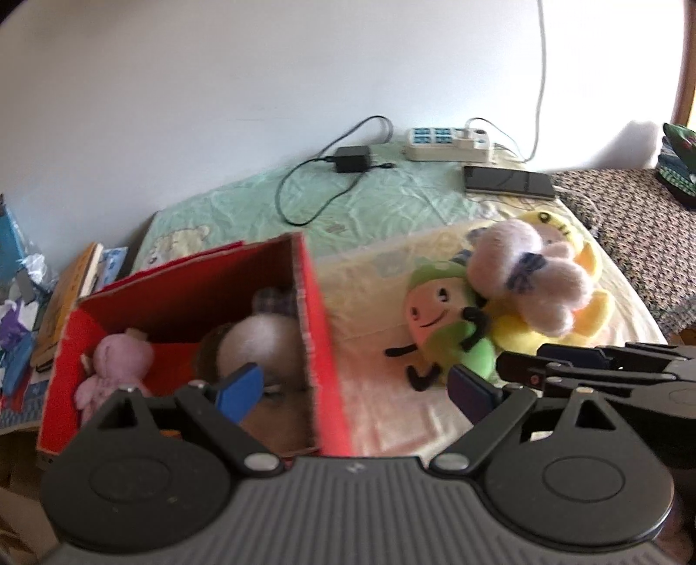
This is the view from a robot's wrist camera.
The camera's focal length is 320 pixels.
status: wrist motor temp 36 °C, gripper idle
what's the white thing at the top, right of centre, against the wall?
It's a power strip with a cable plugged in.

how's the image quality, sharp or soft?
A bit soft and hazy.

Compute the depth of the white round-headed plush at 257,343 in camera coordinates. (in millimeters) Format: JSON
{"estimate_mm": 213}

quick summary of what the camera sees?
A black gripper faces a cloth-covered surface with an open red box holding plush toys, more plush toys to its right, and some electronics near the wall.

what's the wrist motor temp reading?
The wrist motor is at 36 °C.

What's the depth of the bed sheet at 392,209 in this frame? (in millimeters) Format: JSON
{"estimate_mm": 479}

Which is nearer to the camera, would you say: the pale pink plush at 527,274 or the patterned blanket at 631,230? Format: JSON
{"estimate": "pale pink plush"}

